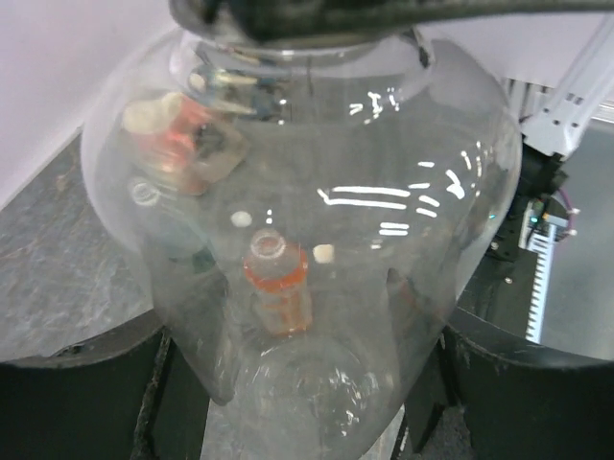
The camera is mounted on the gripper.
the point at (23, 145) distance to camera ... 25.6 inches.
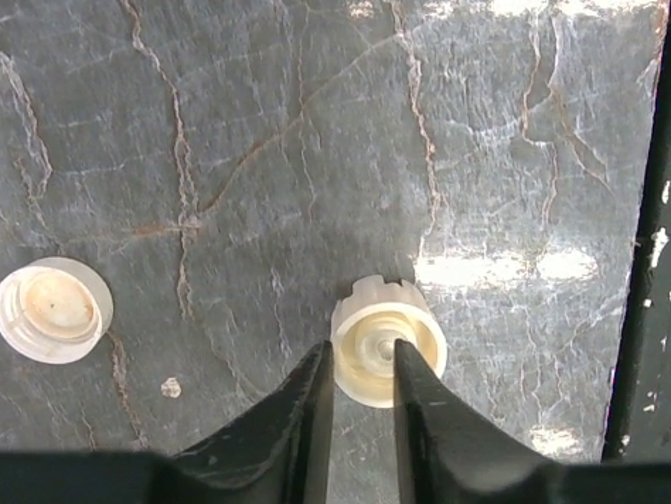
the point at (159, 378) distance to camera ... 7.2 inches.
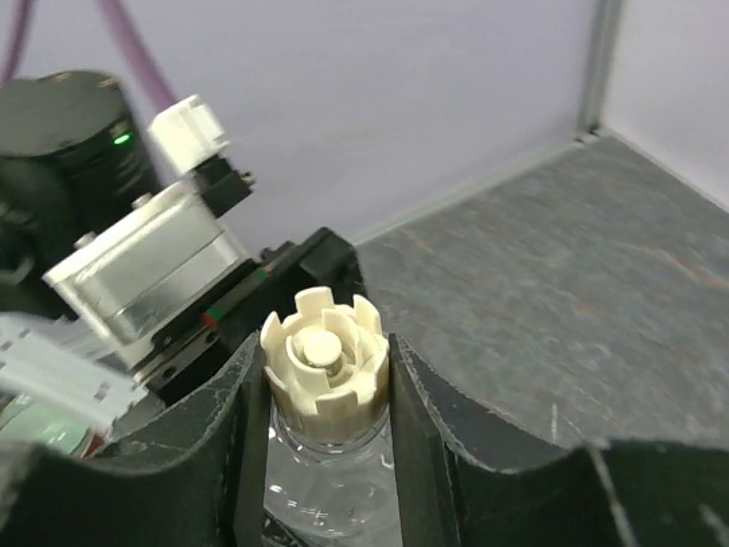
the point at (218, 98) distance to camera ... 25.3 inches.
